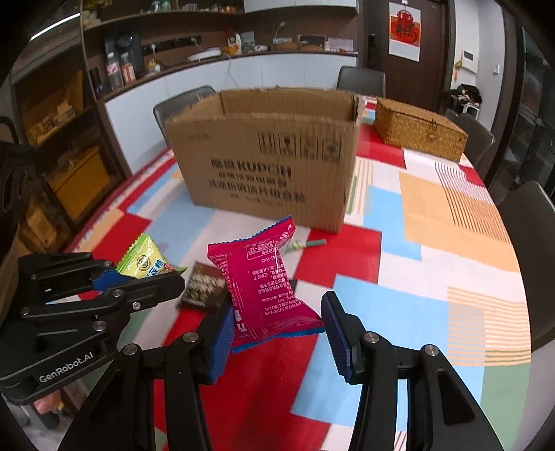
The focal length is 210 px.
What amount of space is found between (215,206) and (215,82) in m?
1.387

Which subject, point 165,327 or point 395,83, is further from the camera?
point 395,83

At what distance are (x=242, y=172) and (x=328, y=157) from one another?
0.104 metres

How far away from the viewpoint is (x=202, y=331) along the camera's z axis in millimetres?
81

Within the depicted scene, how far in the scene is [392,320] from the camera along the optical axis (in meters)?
0.192

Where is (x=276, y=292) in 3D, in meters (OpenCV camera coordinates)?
(-0.002, 0.026, 0.102)

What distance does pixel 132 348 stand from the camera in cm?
6.2

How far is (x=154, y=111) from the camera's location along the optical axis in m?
0.658

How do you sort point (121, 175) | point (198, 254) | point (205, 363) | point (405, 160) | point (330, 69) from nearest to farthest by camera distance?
1. point (205, 363)
2. point (198, 254)
3. point (405, 160)
4. point (121, 175)
5. point (330, 69)

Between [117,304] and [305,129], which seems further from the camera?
[305,129]

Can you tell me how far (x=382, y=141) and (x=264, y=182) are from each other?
1.317ft

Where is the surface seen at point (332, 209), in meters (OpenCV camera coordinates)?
(0.059, -0.034, 0.239)

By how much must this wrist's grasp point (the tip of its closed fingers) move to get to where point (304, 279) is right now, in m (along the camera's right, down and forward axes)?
(0.025, 0.008, 0.105)

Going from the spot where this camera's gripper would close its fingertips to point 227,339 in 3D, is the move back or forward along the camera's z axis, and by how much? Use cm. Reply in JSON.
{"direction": "back", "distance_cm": 4.1}

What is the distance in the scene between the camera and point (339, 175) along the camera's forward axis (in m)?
0.200

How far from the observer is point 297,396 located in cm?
15.3

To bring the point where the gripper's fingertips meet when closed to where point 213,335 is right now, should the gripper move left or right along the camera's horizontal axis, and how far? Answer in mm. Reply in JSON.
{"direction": "left", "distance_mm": 29}

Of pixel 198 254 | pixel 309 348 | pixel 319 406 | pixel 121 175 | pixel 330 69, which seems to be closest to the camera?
pixel 319 406

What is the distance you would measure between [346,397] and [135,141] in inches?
47.57

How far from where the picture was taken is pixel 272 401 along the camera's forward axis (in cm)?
15.1

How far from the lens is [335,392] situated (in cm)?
15.3

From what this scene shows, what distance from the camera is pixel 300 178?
22.0 cm

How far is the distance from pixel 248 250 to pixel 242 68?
74.48 inches

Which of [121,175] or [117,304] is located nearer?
[117,304]

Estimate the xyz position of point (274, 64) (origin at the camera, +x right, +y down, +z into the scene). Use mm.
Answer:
(-60, -1629, 1504)

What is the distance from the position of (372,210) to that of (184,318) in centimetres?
29.1

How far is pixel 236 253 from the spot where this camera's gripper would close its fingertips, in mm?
42
